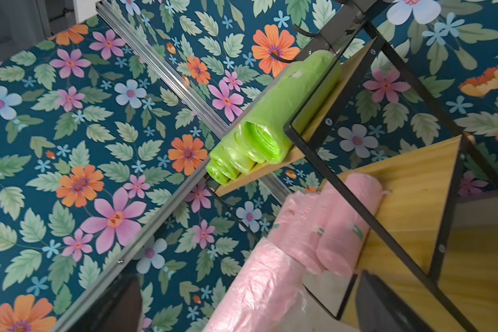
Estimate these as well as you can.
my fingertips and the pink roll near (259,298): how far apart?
The gap is 17.5 cm.
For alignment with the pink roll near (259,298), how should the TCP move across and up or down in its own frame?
Move 1.5 cm to the right and 14.6 cm down.
